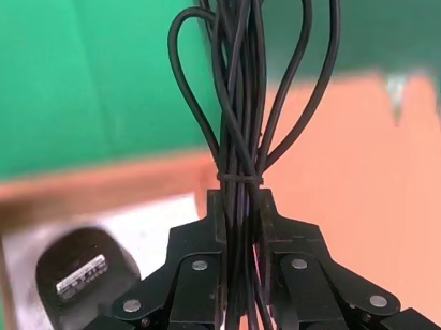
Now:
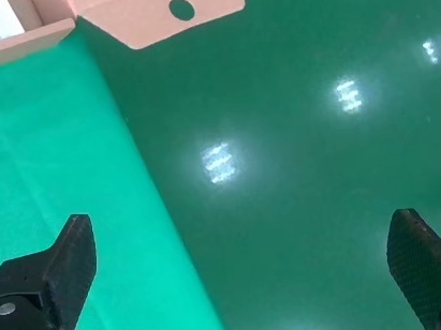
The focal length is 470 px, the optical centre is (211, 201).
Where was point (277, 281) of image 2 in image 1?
out of view
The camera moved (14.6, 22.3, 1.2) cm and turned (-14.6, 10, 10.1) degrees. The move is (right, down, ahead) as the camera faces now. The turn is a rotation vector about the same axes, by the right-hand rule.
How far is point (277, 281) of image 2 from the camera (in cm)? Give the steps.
In image 1: out of view, so can't triangulate
Depth by eye ≈ 53.7 cm
